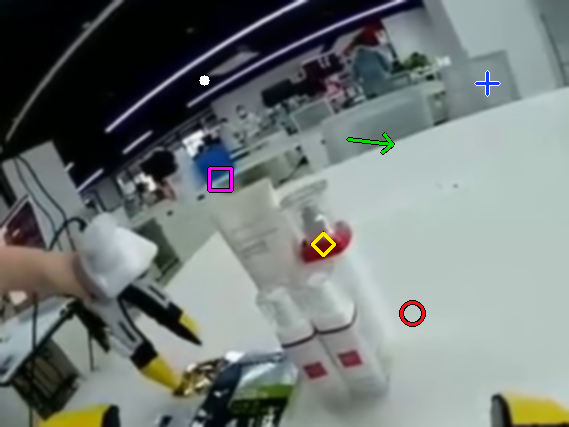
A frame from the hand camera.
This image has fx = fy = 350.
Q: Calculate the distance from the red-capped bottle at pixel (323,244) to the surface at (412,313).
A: approx. 14.4 cm
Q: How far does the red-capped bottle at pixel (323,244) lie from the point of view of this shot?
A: approx. 25.4 cm
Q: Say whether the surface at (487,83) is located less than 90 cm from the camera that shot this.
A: no
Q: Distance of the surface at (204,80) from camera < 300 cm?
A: no
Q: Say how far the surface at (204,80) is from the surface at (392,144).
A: approx. 485.7 cm
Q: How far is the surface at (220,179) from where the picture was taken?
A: approx. 295.1 cm
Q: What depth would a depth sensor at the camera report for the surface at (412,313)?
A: approx. 32.4 cm
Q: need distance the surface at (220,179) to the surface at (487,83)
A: approx. 217.6 cm
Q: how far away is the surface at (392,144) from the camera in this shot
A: approx. 106.2 cm
